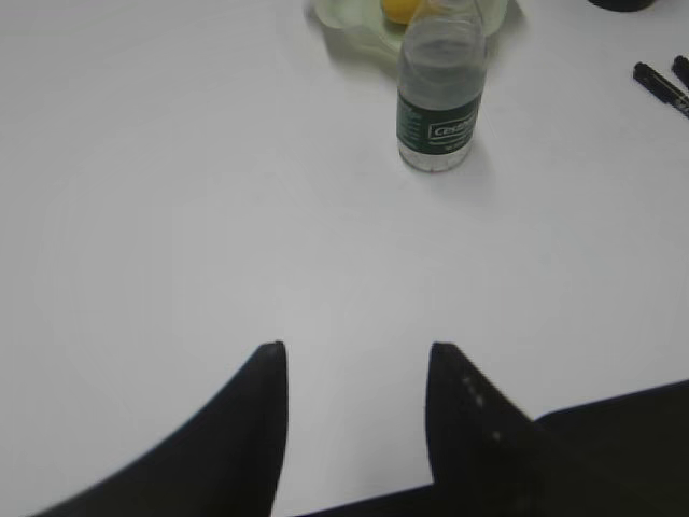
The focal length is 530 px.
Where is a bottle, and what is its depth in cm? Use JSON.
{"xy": [441, 64], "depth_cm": 34.2}
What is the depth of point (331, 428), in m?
0.344
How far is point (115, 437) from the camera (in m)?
0.349
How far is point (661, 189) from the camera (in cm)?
41.7
